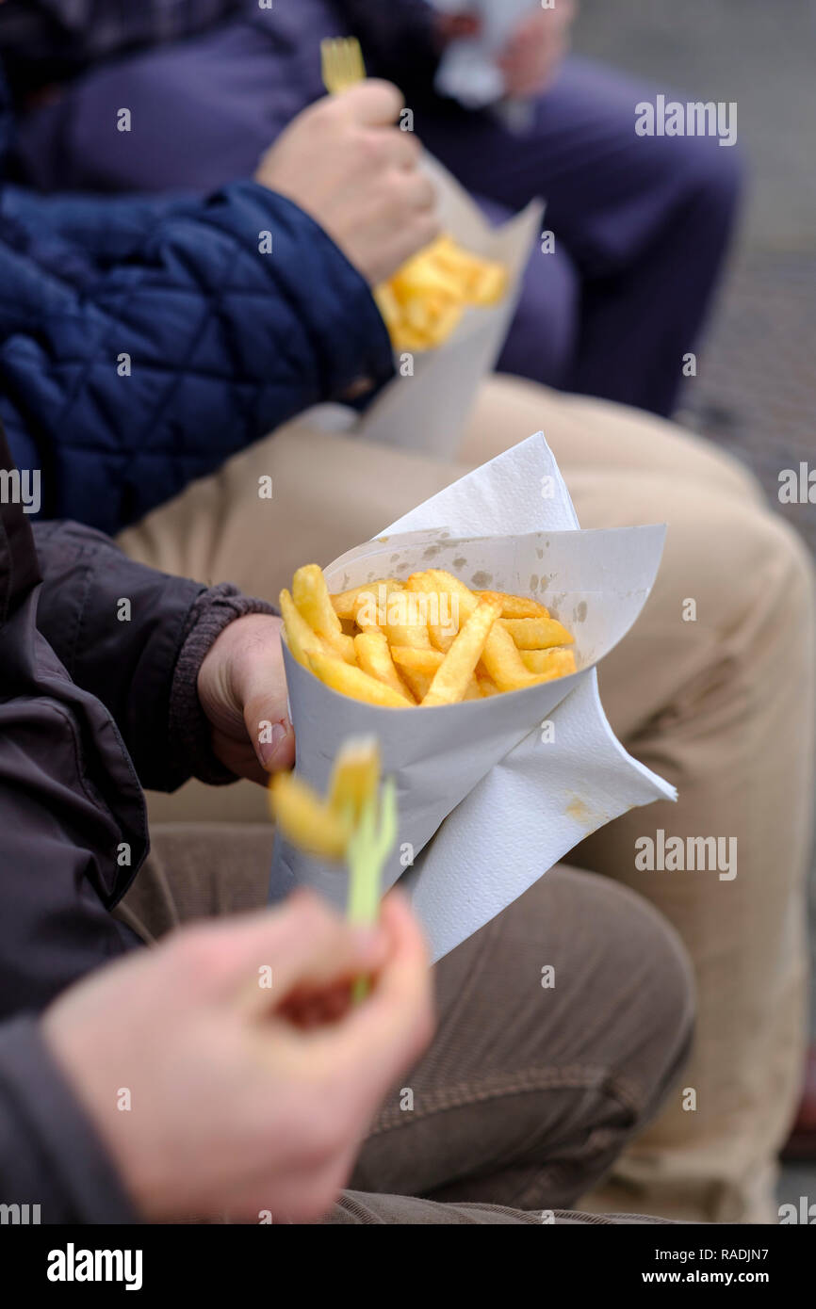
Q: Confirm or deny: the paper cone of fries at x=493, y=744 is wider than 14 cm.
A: Yes.
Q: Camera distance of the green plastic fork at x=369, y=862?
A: About 65.2 cm.
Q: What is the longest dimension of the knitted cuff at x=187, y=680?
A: Around 10.4 cm, longest side.
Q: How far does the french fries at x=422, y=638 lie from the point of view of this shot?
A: The depth is 84.6 cm.
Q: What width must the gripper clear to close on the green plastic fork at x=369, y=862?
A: About 1.5 cm, judging by the image.
